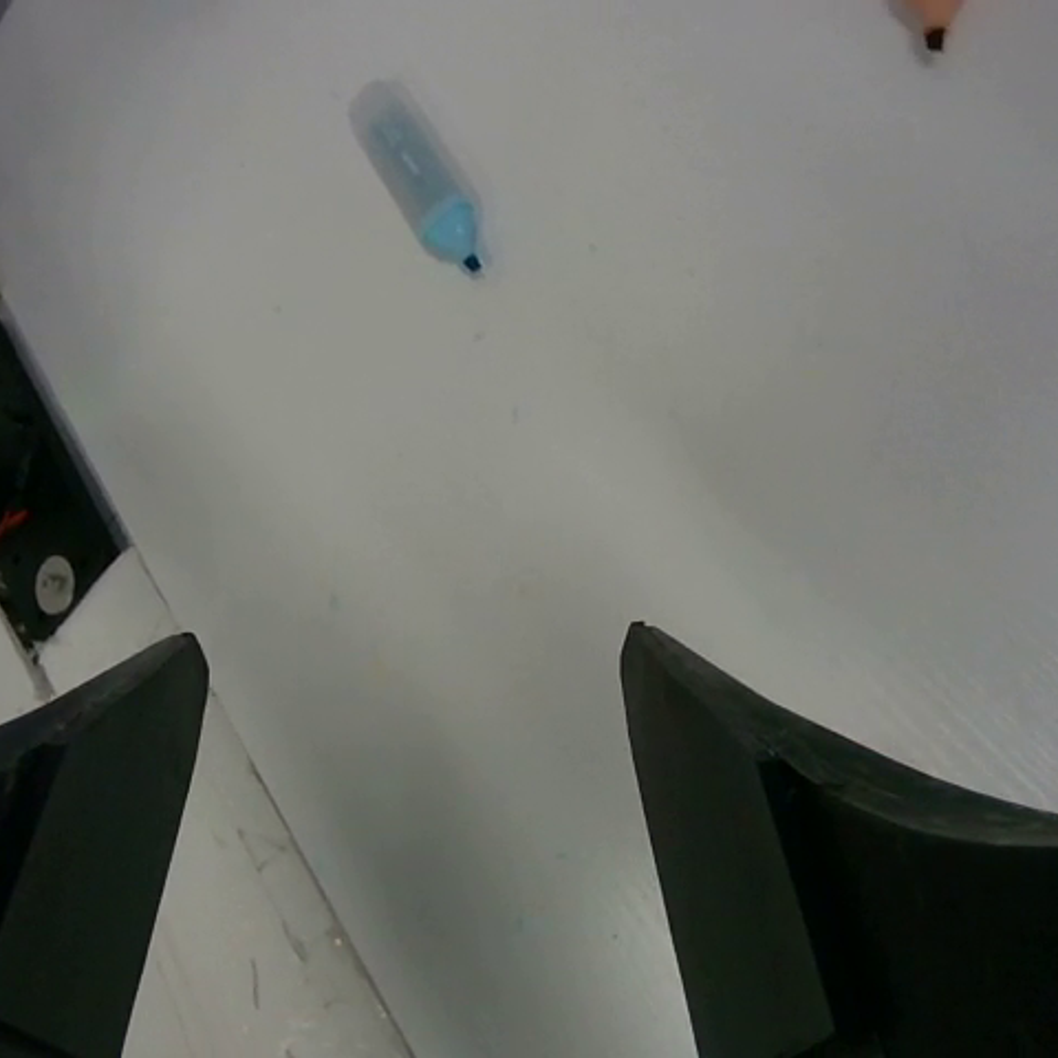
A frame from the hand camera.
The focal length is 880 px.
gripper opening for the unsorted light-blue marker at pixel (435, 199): 1 in
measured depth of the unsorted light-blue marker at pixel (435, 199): 13 in
